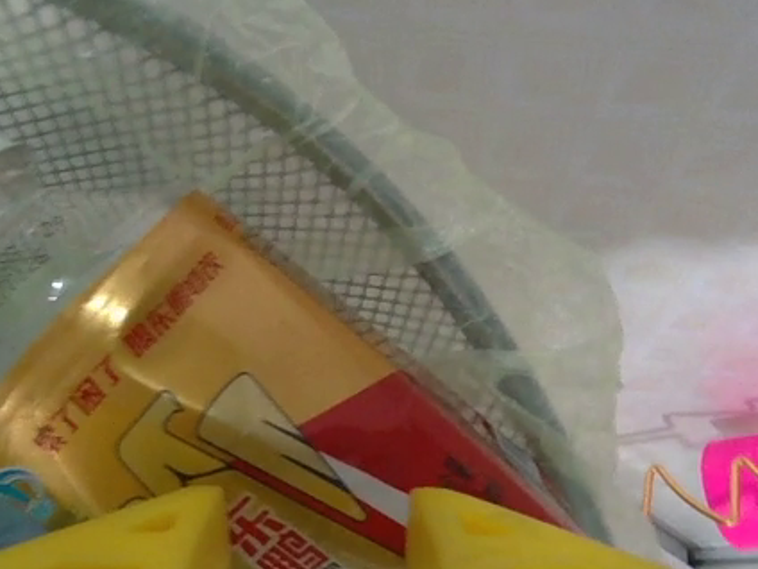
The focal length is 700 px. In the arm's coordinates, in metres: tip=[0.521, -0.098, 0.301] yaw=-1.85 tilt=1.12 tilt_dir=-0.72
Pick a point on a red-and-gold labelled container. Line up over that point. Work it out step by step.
Red-and-gold labelled container: pixel (281, 471)
Going straight down, the gripper lands at: (295, 526)
Offset right in the image ≈ -0.002 m
Offset up in the image ≈ 0.008 m
Image right, in the arm's axes = (cos(yaw), sin(yaw)) = (cos(-1.85), sin(-1.85)) = (-0.276, -0.961)
Image up, in the arm's axes = (-sin(yaw), cos(yaw)) = (0.961, -0.276)
Move = offset right × image right + offset up × image up = -0.002 × (-0.276, -0.961) + 0.008 × (0.961, -0.276) = (0.008, 0.000) m
Goal = tip + move = (0.521, -0.098) + (0.008, 0.000) = (0.529, -0.098) m
Length of the move = √(0.008² + 0.000²) = 0.008 m
Lined up to begin with (within 0.02 m)? 0.008 < 0.02, so yes
